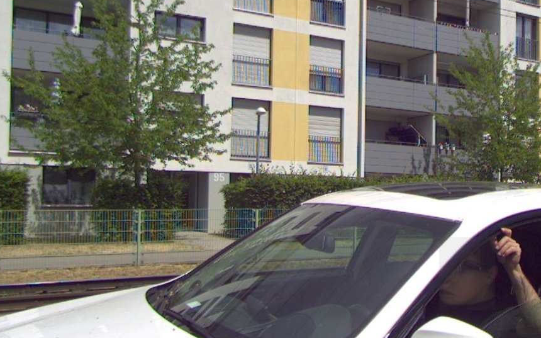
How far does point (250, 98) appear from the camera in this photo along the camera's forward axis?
2413cm

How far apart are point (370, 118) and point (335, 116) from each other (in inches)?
149

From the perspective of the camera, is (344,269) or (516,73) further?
(516,73)

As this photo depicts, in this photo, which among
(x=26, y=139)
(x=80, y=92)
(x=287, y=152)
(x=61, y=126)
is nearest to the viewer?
(x=80, y=92)

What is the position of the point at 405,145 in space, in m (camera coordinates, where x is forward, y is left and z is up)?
(27.00, -6.01, 1.01)

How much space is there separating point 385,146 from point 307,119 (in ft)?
12.4

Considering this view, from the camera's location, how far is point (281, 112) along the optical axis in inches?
963

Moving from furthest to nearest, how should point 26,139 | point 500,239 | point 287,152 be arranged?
point 287,152 → point 26,139 → point 500,239

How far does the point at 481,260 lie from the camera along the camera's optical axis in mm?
2249

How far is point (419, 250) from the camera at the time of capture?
6.77 ft

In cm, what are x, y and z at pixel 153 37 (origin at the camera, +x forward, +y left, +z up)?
(1907, 346, 378)

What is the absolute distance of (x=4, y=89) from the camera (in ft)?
67.5

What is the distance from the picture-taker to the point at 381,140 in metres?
26.6

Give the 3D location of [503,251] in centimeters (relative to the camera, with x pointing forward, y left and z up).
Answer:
(201, -79, -27)

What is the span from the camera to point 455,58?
29.9 meters

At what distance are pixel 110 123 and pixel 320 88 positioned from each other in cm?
1069

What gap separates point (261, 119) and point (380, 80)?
581 centimetres

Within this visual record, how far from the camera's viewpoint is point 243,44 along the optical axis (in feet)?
79.5

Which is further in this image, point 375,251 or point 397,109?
point 397,109

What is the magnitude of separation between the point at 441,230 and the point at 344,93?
2402cm

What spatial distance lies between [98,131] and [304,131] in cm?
885

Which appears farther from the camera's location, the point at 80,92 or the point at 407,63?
the point at 407,63

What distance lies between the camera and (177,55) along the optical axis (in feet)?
60.7
